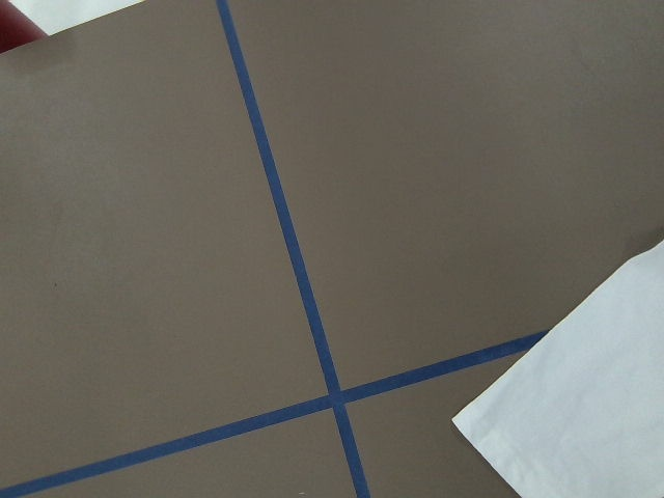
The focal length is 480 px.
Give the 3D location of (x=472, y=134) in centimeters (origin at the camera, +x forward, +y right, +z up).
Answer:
(40.4, 11.7, 9.8)

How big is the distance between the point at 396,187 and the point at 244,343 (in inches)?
7.11

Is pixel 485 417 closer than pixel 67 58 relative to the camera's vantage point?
Yes

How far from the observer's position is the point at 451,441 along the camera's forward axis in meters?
0.366

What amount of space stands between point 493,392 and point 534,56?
281mm

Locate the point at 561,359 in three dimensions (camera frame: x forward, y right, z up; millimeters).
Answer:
(366, 174, -82)

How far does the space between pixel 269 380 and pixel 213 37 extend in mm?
311

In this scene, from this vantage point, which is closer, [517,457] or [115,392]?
[517,457]

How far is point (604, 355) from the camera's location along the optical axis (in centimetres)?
36.3

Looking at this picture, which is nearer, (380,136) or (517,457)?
(517,457)

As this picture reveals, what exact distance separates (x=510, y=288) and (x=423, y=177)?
0.113 m

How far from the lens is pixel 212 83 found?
43.6 cm

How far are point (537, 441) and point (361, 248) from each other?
19.7 centimetres

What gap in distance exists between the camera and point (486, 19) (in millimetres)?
419

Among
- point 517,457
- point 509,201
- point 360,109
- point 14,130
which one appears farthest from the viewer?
point 14,130

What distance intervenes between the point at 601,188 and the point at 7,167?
1.702 feet

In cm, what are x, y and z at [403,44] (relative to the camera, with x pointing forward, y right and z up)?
(42.3, 6.2, 18.2)

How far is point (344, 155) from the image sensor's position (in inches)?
16.23

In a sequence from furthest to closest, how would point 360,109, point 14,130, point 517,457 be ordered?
point 14,130
point 360,109
point 517,457

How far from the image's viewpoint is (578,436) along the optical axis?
1.166 ft

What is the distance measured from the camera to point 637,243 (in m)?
0.376

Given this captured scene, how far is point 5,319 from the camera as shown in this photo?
42.0 centimetres

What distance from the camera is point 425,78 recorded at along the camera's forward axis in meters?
0.416
